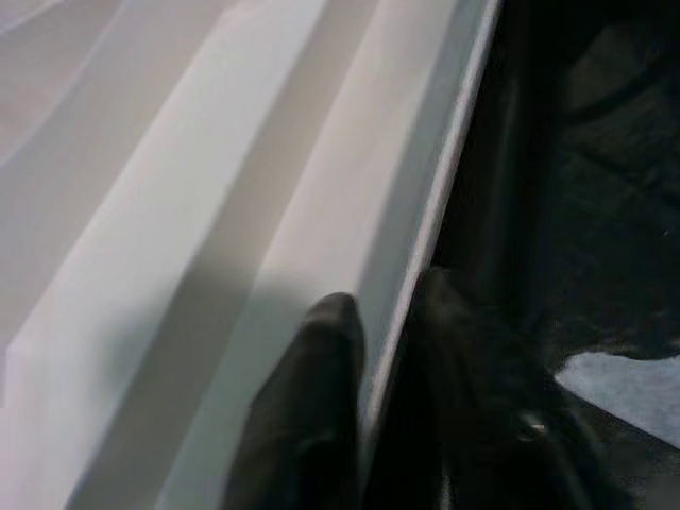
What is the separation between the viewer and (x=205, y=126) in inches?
7.61

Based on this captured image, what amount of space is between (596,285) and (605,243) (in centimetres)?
1.7

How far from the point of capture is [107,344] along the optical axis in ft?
0.506

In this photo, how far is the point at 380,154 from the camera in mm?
165

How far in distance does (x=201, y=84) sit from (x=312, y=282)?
12.1 cm

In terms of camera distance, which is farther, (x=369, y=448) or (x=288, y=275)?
(x=288, y=275)

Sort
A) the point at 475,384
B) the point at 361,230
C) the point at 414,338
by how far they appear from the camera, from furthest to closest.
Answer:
the point at 361,230, the point at 414,338, the point at 475,384

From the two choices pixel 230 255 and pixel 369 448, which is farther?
pixel 230 255

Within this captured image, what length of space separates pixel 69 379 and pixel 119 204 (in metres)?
0.075

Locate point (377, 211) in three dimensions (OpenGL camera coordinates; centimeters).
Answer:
(1.2, 1.5, -15.4)

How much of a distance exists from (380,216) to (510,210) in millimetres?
46

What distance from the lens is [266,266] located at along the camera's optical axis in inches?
6.30

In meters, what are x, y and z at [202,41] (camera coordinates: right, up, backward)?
(-0.072, 0.108, -0.217)

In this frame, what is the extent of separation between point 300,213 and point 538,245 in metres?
0.087

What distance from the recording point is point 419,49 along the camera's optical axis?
18.0cm

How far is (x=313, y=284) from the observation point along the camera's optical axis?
0.494 feet

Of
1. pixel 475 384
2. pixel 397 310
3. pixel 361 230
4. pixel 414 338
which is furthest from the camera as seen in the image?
pixel 361 230

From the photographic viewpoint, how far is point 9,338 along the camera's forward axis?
16.8 cm

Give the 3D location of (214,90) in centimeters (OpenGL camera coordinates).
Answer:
(-6.1, 7.7, -20.1)

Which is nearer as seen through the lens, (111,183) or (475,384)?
(475,384)

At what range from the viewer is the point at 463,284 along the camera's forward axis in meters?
0.083

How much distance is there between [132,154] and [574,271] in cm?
18.9

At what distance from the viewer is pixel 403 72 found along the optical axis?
0.586 ft
